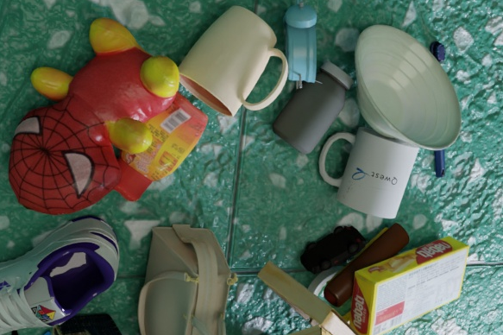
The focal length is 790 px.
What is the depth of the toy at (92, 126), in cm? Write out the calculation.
Opposite edges: (138, 43), (23, 207)
Real size ≈ 21.2 cm
Apparent size = √((138 − 23)² + (207 − 43)²) = 200 px
Depth = focal length × real size / apparent size = 790 × 21.2 / 200 = 83.7 cm
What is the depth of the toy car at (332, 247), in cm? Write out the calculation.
Opposite edges: (303, 266), (360, 233)
Real size ≈ 9.0 cm
Apparent size = √((360 − 303)² + (266 − 233)²) = 66 px
Depth = focal length × real size / apparent size = 790 × 9.0 / 66 = 107.7 cm
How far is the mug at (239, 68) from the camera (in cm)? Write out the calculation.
Opposite edges: (271, 28), (207, 105)
Real size ≈ 11.3 cm
Apparent size = √((271 − 207)² + (105 − 28)²) = 100 px
Depth = focal length × real size / apparent size = 790 × 11.3 / 100 = 89.3 cm
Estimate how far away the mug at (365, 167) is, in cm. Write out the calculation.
Opposite edges: (319, 154), (406, 185)
Real size ≈ 12.1 cm
Apparent size = √((406 − 319)² + (185 − 154)²) = 92 px
Depth = focal length × real size / apparent size = 790 × 12.1 / 92 = 103.9 cm
